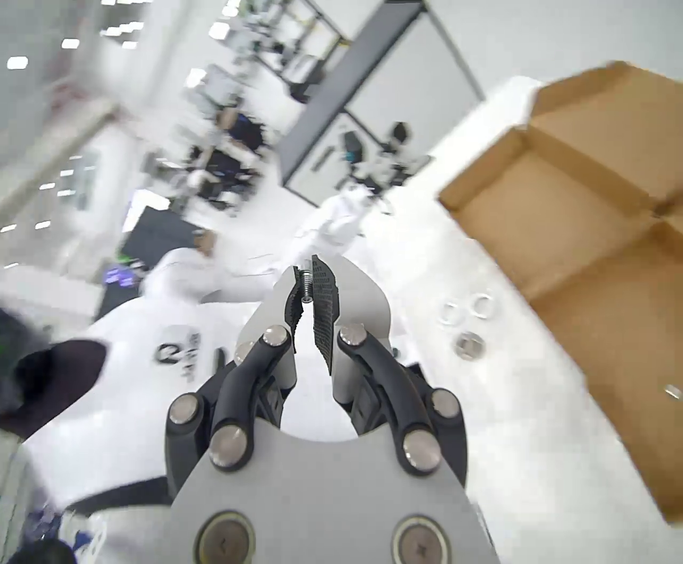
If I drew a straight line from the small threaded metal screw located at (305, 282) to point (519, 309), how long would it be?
approx. 19.8 inches
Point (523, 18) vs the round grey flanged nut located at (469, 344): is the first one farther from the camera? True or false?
true
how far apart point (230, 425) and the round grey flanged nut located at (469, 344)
approx. 20.9 inches
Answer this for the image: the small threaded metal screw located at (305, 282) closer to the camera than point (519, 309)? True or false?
true
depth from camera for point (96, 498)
approx. 10.1 inches
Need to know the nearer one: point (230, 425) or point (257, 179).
point (230, 425)
